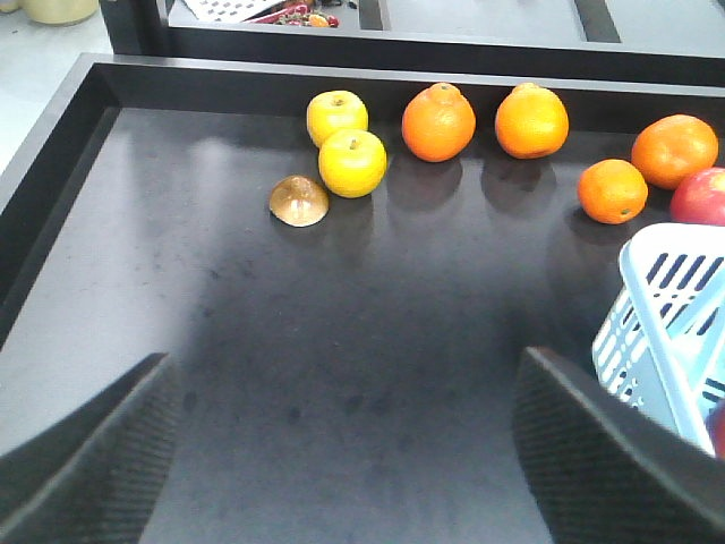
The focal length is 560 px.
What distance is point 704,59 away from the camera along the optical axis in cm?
82.1

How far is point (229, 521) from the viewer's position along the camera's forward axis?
1.421ft

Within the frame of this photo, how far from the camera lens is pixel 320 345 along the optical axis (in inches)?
21.29

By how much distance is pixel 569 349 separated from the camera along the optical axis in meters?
0.554

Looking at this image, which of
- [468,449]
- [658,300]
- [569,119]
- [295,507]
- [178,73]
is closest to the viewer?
[295,507]

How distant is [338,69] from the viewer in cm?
74.5

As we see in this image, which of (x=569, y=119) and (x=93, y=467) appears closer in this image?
(x=93, y=467)

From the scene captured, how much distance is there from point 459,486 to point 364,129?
0.432m

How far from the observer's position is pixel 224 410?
491mm

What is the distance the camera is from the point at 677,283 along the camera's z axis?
50.7 centimetres

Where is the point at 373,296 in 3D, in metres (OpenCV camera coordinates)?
(0.025, 0.050, 0.583)

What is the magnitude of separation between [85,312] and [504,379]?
1.334 feet

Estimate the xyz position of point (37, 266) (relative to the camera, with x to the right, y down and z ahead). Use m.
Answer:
(-0.320, 0.019, 0.583)

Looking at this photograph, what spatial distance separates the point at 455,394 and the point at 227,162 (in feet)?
1.316

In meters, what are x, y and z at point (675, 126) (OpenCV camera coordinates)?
(0.389, -0.145, 0.674)

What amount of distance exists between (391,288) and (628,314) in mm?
224

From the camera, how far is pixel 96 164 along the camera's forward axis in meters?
0.692

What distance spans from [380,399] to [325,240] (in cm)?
19.9

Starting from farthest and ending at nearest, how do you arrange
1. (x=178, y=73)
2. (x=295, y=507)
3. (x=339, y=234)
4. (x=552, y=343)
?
(x=178, y=73), (x=339, y=234), (x=552, y=343), (x=295, y=507)

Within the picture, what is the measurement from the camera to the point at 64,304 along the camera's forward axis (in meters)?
0.555

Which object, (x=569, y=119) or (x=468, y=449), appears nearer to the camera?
(x=468, y=449)

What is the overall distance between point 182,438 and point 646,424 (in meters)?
0.444

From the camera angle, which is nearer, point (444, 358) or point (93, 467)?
point (93, 467)
